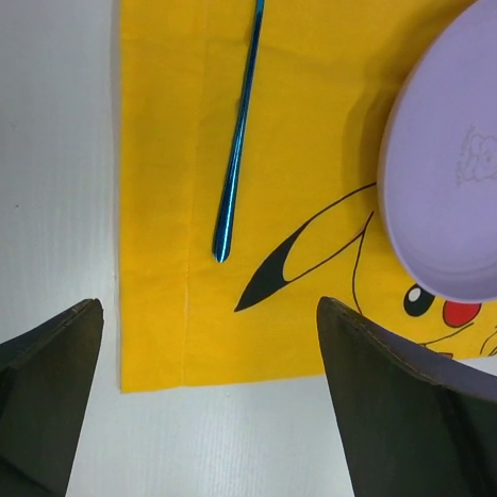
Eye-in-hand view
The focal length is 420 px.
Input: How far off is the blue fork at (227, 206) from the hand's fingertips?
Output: Something like 0.107 metres.
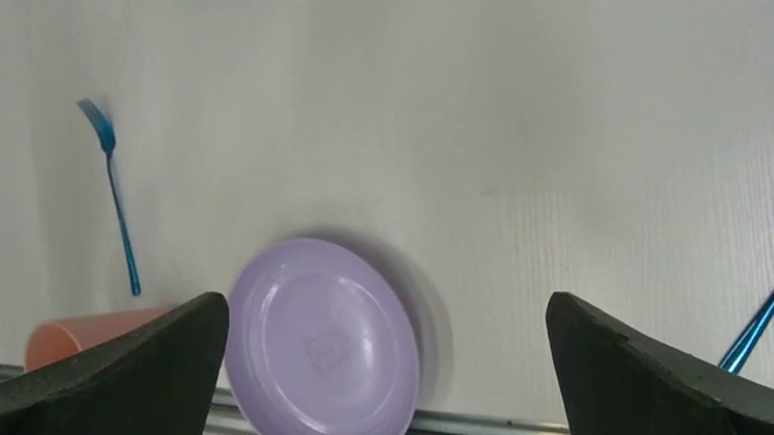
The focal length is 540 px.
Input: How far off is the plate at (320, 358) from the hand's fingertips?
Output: Something like 0.348 metres.
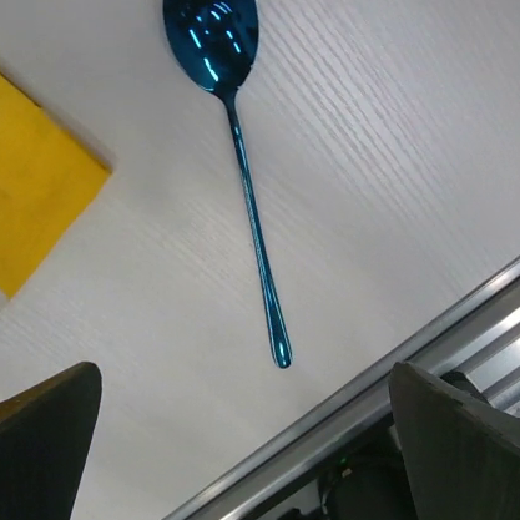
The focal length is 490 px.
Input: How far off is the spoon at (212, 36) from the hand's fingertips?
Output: Something like 0.142 metres.
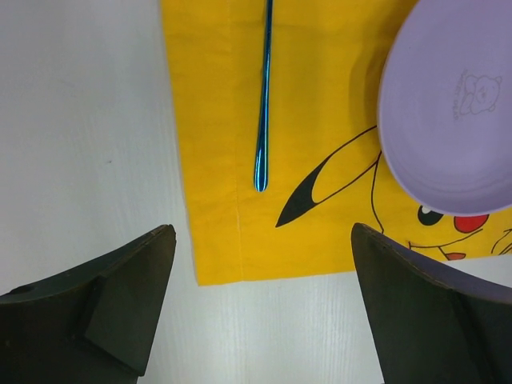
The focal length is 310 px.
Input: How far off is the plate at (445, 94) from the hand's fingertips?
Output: Something like 0.199 metres.
